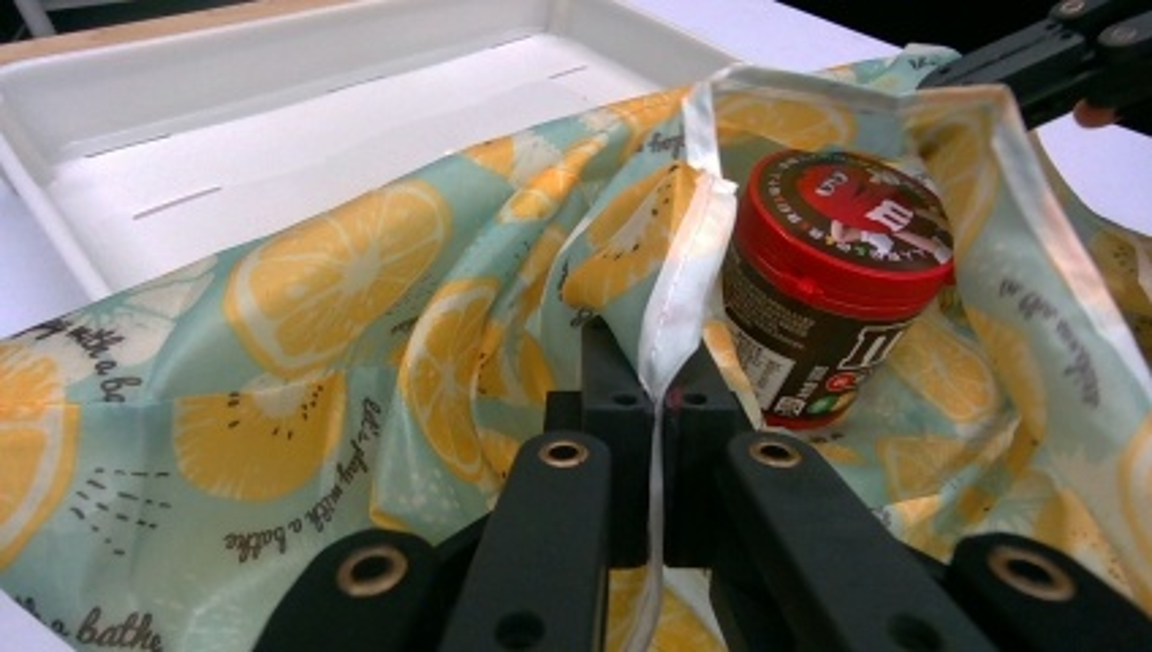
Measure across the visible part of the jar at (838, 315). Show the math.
Real size ≈ 8.8 cm
Edges: (838, 153), (838, 417)
Size in the image = 417 − 153 = 264 px
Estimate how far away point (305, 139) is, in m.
0.29
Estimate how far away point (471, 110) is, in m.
0.33
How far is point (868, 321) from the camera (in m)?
0.17
